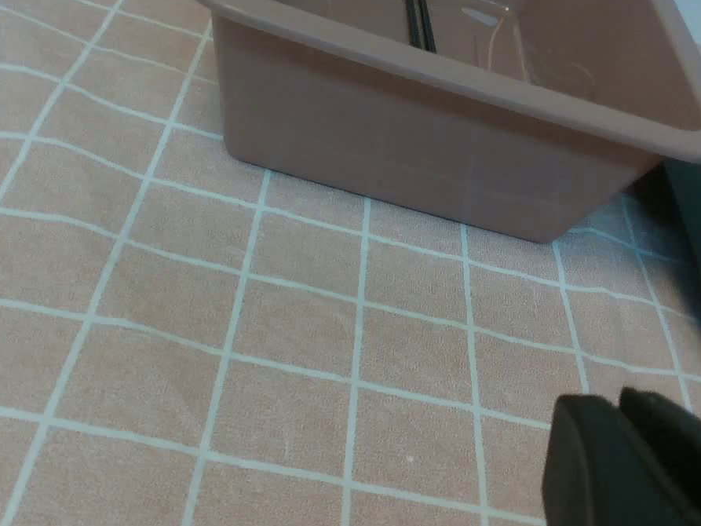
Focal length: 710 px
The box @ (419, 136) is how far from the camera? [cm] 28.1 centimeters
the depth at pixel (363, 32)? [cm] 24.3 centimeters
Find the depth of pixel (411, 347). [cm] 27.4 centimeters
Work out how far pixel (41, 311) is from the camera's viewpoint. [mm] 235 millimeters
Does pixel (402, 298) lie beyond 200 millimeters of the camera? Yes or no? yes
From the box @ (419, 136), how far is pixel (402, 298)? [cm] 6.6 centimeters
